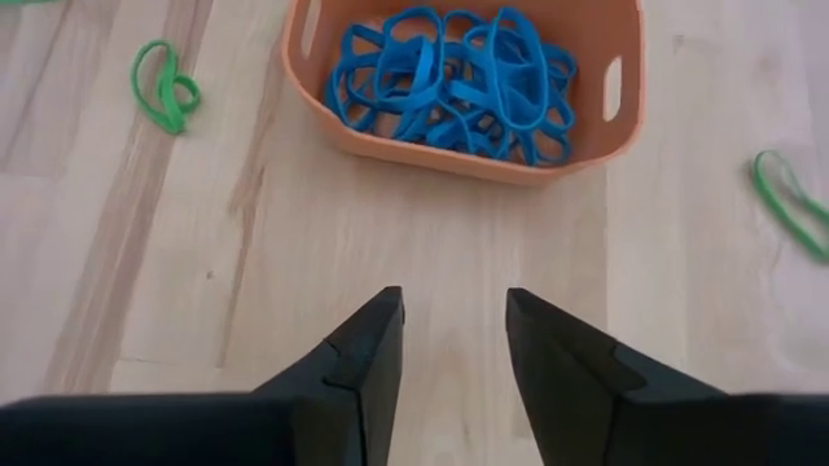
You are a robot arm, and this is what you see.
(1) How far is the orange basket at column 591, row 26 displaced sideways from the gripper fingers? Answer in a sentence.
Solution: To line the gripper up with the orange basket, it needs to move 3.1 inches to the right.
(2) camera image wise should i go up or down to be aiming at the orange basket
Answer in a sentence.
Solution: For the jaws to point directly at the orange basket, the camera frame direction is up.
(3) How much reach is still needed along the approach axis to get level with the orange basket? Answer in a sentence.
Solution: Along the gripper's pointing direction, the orange basket lies ahead of the fingertips by 5.6 inches.
